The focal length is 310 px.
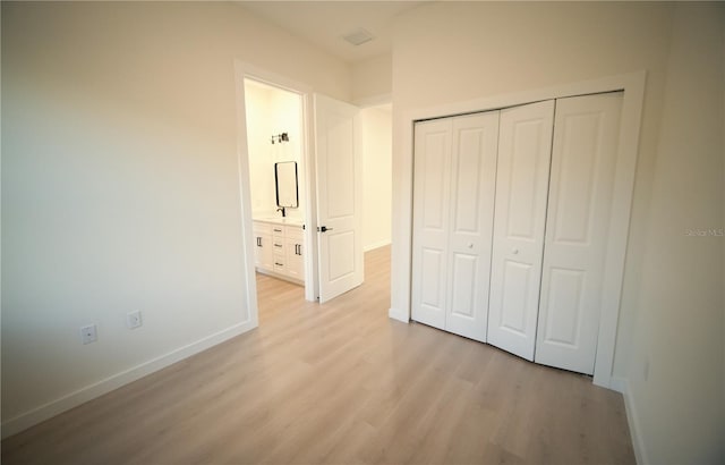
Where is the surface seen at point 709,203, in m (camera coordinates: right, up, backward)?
(1.26, 0.10, -1.11)

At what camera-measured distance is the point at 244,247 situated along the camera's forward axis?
274 centimetres

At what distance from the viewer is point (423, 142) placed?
8.74 ft

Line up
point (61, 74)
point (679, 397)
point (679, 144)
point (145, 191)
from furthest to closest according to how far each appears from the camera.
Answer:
point (145, 191), point (61, 74), point (679, 144), point (679, 397)

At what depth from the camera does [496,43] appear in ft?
7.22

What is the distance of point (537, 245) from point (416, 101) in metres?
1.52

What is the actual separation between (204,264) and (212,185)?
25.5 inches

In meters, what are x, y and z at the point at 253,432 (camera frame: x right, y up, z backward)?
(-0.60, -1.10, -1.68)

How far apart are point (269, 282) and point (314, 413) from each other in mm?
2650

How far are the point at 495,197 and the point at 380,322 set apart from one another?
1.57m

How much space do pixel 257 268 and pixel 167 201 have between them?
103 inches

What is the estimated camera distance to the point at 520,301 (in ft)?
7.60

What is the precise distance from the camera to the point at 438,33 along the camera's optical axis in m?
2.44

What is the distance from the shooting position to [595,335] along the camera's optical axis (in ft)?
6.74

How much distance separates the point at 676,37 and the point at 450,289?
81.5 inches

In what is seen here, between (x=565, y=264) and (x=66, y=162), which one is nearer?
(x=66, y=162)

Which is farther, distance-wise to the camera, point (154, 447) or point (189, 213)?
point (189, 213)

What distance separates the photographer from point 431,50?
98.3 inches

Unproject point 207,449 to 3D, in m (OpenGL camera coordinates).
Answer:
(-0.80, -1.12, -1.57)

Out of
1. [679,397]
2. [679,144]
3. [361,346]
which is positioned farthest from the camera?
[361,346]

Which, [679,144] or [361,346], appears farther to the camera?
[361,346]

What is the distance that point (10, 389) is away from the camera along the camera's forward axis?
1672 millimetres

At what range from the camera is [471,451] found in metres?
1.55
